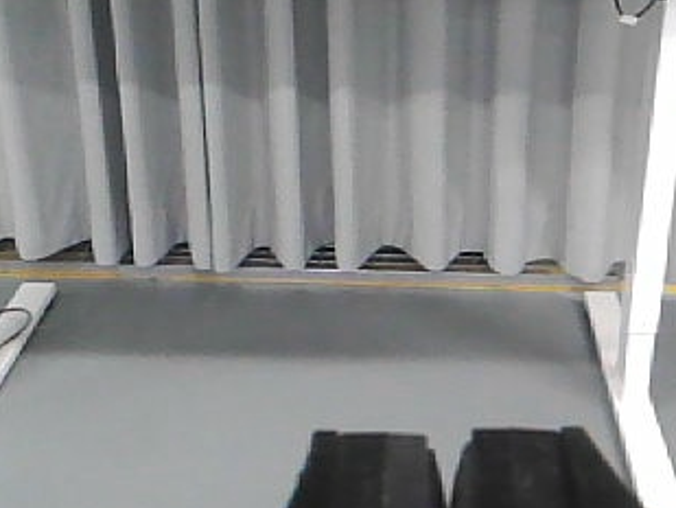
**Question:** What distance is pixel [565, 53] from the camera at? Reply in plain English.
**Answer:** The distance from the camera to pixel [565, 53] is 1.9 m.

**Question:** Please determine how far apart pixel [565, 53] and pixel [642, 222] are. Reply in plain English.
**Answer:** In the real scene, pixel [565, 53] and pixel [642, 222] are separated by 0.5 m, point to point.

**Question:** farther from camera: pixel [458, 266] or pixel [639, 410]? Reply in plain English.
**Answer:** Checking pixel [458, 266] against pixel [639, 410], the farther from the camera turns out to be pixel [458, 266].

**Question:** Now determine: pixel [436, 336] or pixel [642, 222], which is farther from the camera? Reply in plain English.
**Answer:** Measured from the camera, the farther of pixel [436, 336] and pixel [642, 222] is pixel [436, 336].

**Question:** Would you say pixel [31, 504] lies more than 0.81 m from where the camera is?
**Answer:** Yes.

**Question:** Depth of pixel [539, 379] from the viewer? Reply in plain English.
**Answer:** In camera coordinates, pixel [539, 379] has a depth of 1.8 m.

